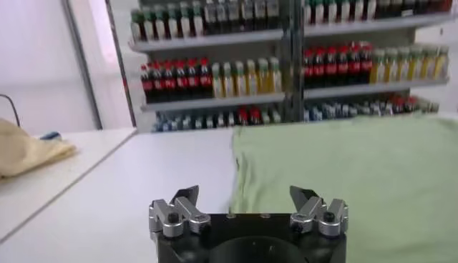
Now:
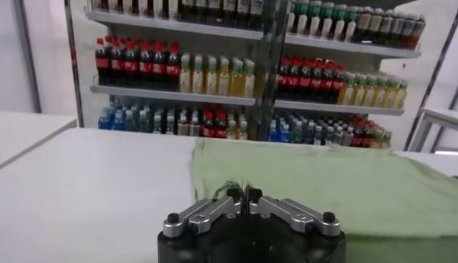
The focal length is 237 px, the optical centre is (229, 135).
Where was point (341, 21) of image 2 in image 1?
[360, 2]
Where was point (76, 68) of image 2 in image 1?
[129, 93]
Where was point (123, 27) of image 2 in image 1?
[160, 52]
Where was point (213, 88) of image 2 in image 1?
[244, 90]
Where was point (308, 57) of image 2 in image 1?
[333, 44]
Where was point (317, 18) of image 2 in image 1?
[334, 4]
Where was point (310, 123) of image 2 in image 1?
[345, 108]
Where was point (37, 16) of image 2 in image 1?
[92, 57]
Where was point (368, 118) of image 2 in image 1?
[410, 94]
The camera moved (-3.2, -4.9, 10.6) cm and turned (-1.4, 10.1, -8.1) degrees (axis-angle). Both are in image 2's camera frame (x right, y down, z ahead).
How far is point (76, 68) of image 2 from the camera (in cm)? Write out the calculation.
Same point in image 1: (129, 93)
Lens distortion: small
Without the rotation = (129, 93) rotated by (1.4, -10.1, 8.1) degrees = (83, 64)
Disparity in x = 83 - 76 = 7 px, too small to triangulate
Estimated depth ≈ 115.1 cm
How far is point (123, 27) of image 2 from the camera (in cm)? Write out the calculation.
Same point in image 1: (160, 52)
Lens distortion: small
Without the rotation = (160, 52) rotated by (1.4, -10.1, 8.1) degrees = (125, 27)
Disparity in x = 125 - 123 = 2 px, too small to triangulate
Estimated depth ≈ 147.5 cm
